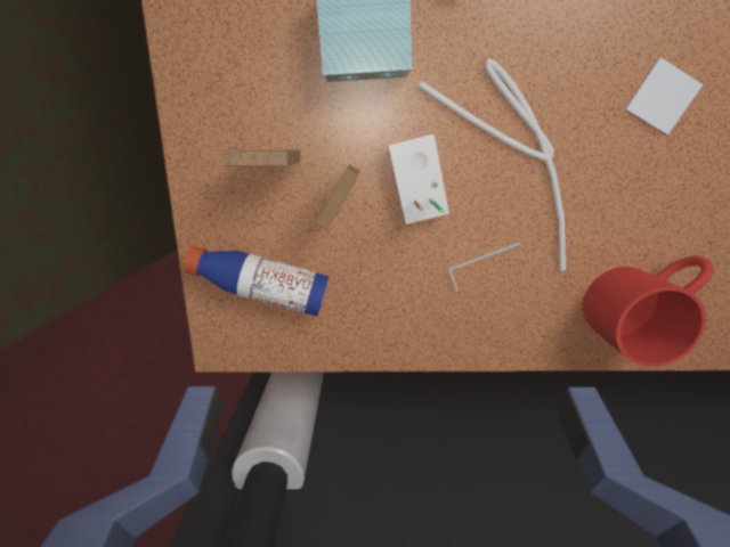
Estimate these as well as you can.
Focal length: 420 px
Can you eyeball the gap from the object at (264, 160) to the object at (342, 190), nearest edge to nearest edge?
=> 4.4 cm
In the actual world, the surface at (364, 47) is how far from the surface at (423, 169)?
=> 12.0 cm
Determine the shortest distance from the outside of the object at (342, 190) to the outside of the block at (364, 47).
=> 7.8 cm
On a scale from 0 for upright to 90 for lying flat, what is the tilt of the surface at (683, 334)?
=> 0°
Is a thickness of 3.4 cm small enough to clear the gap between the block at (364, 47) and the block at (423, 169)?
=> yes
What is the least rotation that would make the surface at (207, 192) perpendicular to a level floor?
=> 90°
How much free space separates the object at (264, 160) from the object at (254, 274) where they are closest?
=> 8.9 cm
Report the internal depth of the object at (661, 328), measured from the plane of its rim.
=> 6.3 cm
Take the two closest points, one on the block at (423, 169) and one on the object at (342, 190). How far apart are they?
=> 3.3 cm
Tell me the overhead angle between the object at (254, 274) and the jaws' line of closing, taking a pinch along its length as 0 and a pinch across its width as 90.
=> 16°
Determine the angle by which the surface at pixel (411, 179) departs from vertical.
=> 90°
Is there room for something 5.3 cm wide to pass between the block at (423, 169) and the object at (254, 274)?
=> yes
